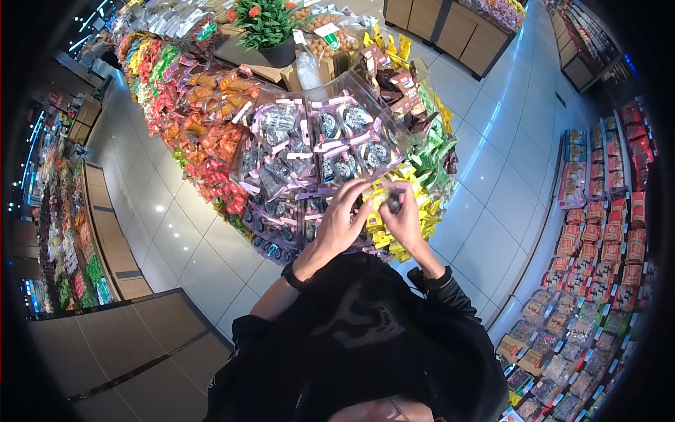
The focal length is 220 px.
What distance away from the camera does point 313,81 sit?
437mm

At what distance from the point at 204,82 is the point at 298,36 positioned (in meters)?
0.328

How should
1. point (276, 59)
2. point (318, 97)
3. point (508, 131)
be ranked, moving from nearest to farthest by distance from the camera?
point (276, 59) < point (318, 97) < point (508, 131)

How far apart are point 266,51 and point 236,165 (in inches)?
11.93

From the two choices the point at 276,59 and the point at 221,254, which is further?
the point at 221,254

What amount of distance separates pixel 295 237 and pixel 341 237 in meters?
0.413

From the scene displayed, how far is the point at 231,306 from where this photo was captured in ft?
5.545

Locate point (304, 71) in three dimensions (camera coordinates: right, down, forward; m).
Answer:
(-0.068, -0.311, 0.407)

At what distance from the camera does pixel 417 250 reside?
0.409 metres

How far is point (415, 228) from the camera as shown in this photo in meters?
0.410

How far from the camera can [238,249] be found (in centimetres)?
176.6

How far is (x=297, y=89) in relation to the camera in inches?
19.40

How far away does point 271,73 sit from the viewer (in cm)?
44.8

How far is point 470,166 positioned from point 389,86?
5.005 metres

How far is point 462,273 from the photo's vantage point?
1573mm

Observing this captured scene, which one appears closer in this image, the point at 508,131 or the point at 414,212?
the point at 414,212

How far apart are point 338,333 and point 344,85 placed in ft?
1.801

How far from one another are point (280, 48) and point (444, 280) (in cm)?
62.5

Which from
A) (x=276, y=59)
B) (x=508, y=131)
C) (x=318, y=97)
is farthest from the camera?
(x=508, y=131)

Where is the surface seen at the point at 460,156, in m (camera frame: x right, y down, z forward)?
(2.792, -1.190, 4.082)

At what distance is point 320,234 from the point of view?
392mm

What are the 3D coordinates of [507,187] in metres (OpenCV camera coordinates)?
(1.918, -0.262, 1.815)

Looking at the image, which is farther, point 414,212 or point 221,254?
point 221,254
